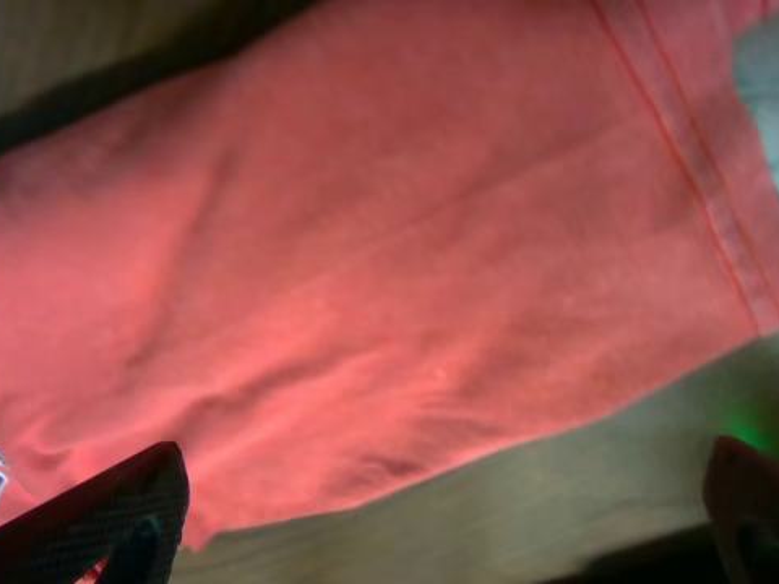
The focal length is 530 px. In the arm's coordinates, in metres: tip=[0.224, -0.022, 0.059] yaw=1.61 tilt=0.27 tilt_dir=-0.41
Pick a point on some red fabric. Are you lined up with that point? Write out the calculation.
Red fabric: at (375, 252)
Where the gripper would land: (469, 279)
Gap right in the image ≈ -0.025 m
Gap up in the image ≈ 0.007 m
Image right, in the arm's axes = (cos(yaw), sin(yaw)) = (cos(1.61), sin(1.61)) = (-0.039, 0.999)
Image up, in the arm's axes = (-sin(yaw), cos(yaw)) = (-0.999, -0.039)
Move = gap right · image right + gap up · image up = -0.025 · (-0.039, 0.999) + 0.007 · (-0.999, -0.039) = (-0.006, -0.025) m
New position = tip + move = (0.224, -0.022) + (-0.006, -0.025) = (0.218, -0.047) m
Distance to move = √((-0.006)² + (-0.025)²) = 0.026 m
Lined up (within 0.02 m)? 0.026 ≥ 0.02, so no
